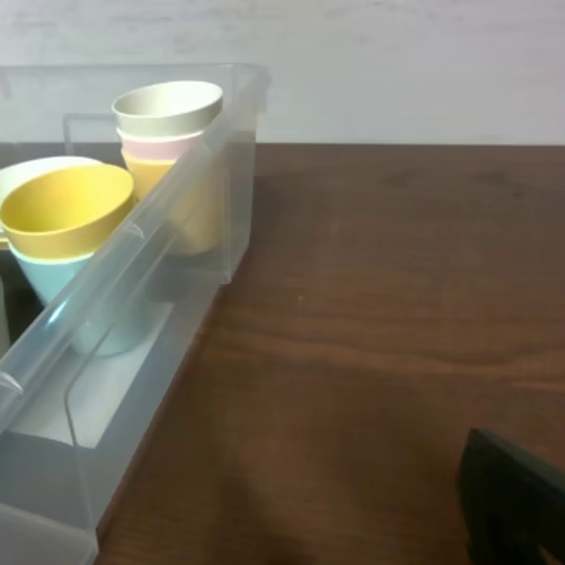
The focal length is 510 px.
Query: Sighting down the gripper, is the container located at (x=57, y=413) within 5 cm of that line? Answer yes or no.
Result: no
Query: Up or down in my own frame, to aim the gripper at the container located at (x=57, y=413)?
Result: down
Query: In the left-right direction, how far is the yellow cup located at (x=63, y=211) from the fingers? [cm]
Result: left: 8.6 cm
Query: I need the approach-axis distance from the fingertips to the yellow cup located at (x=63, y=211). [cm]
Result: approximately 21.6 cm
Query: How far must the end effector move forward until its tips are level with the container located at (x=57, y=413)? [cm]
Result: approximately 6.3 cm
